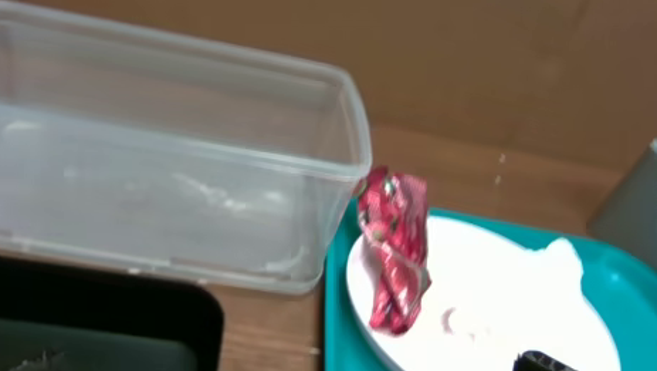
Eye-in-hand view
- sensor-to-pixel (44, 67) distance: 39.1 centimeters
- depth to pixel (138, 262): 29.8 centimeters
- camera-to-pixel (403, 319) distance: 29.9 centimeters
- pixel (77, 152) depth estimate: 24.9 centimeters
- proximity winner pixel (599, 93) vs pixel (258, 188): pixel (258, 188)
- depth to pixel (562, 17): 56.1 centimeters
